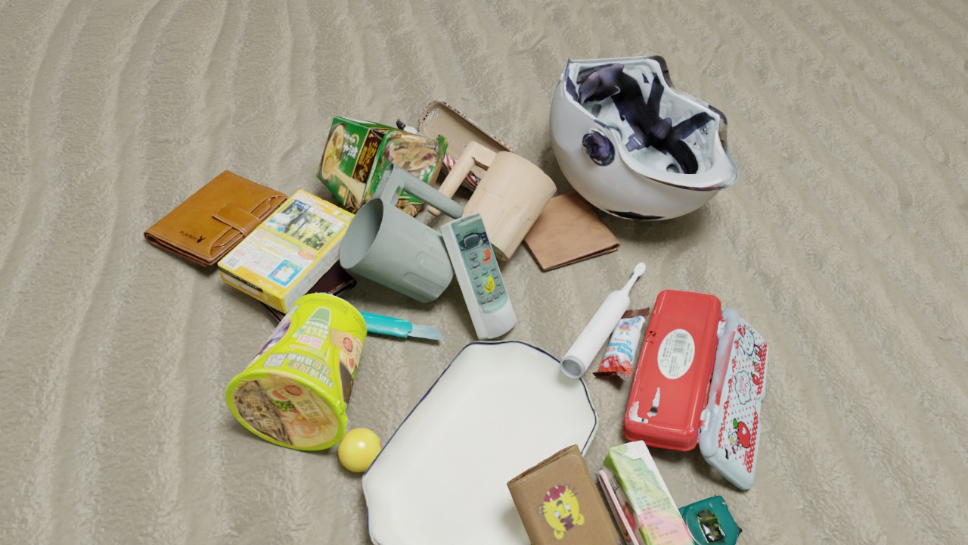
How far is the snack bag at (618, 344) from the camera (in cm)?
77.1
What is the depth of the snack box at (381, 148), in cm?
83.0
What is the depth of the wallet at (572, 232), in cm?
88.2
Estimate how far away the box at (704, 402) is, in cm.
74.2
